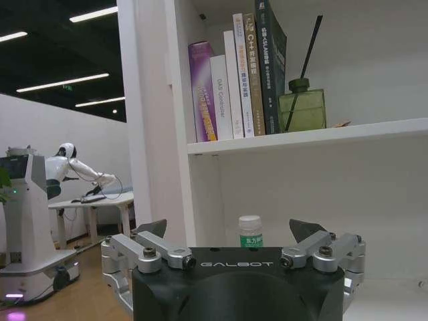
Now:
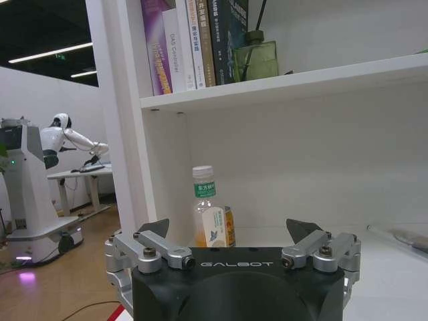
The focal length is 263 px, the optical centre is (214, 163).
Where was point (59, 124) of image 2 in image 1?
[64, 154]
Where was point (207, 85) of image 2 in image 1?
[256, 132]
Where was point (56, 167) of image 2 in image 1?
[58, 197]
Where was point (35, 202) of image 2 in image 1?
[33, 234]
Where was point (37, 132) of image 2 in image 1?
[43, 162]
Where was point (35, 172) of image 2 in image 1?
[37, 202]
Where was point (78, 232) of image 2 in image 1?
[75, 267]
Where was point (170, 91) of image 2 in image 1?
[216, 137]
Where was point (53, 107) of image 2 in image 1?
[55, 135]
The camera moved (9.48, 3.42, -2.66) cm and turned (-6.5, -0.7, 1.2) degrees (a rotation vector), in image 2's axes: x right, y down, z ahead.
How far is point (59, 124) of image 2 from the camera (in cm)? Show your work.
Same point in image 1: (64, 154)
Lens distortion: small
Without the rotation = (64, 154) rotated by (6.5, 0.7, -1.2) degrees = (66, 127)
Parallax in x = 66 - 59 = 7 px, too small to triangulate
Estimated depth ~ 286.1 cm
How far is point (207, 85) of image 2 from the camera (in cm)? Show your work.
Same point in image 1: (256, 132)
Lens distortion: small
Without the rotation = (256, 132) rotated by (6.5, 0.7, -1.2) degrees = (259, 100)
Parallax in x = 259 - 207 = 52 px
Pixels from centre = 259 - 214 = 45 px
Depth = (focal length * move right - pixels from centre * move ahead) / parallax = (263 * 9.48 - 45 * (-2.66)) / 52 = (2493.24 - (-119.7)) / 52 = 2612.94 / 52 = 50.2 cm
